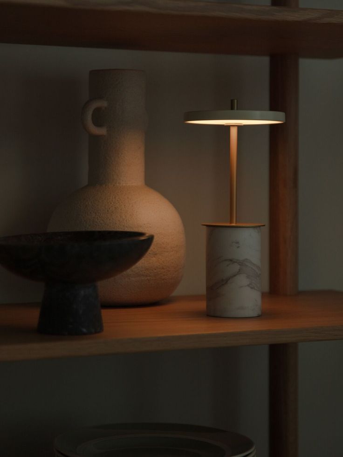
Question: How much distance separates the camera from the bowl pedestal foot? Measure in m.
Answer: About 1.37 m

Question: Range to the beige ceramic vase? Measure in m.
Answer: About 1.54 m

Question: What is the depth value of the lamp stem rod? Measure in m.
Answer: About 1.57 m

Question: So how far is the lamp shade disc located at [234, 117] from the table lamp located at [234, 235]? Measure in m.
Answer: About 0.15 m

